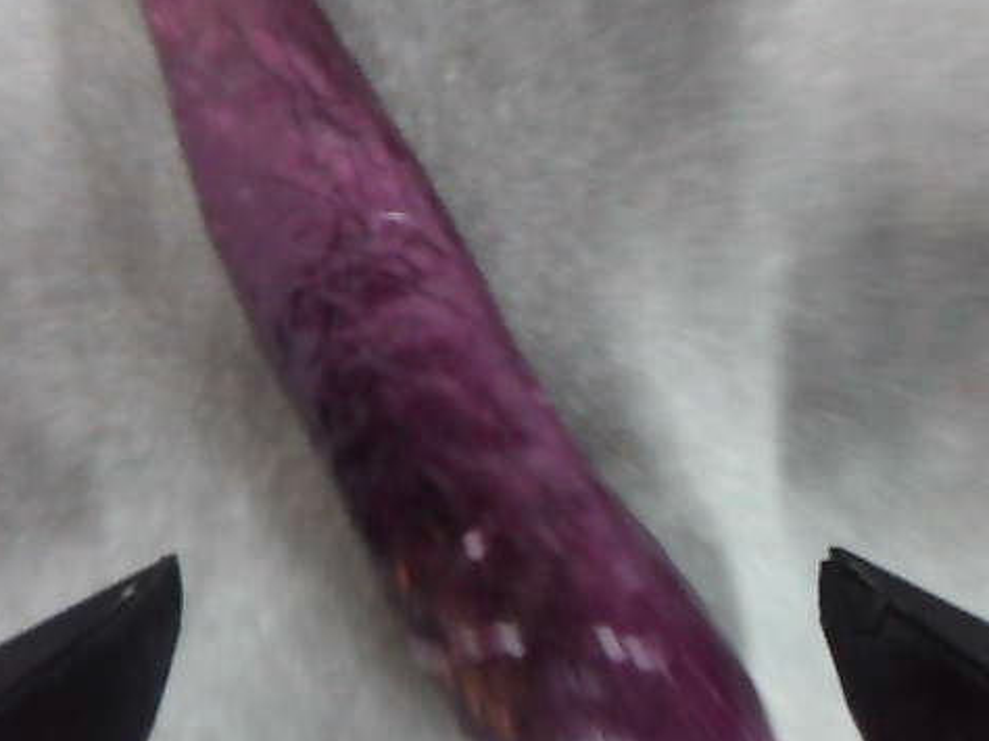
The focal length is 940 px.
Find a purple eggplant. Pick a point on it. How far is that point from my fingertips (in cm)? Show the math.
Where the fingertips would meet: at (503, 585), depth ≈ 13.3 cm
Purple eggplant: at (445, 412), depth ≈ 12.3 cm
Ahead = object depth - fingertip depth = 12.3 - 13.3 = -1.0 cm
Right of the fingertips ≈ -0.8 cm
Down from the fingertips ≈ -2.4 cm
Total distance = sqrt(ahead^2 + right^2 + down^2) = sqrt((-1.0)^2 + (-0.8)^2 + (-2.4)^2) = 2.7 cm
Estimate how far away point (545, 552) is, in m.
0.122
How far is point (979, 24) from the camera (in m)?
0.157
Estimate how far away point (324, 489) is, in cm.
15.6
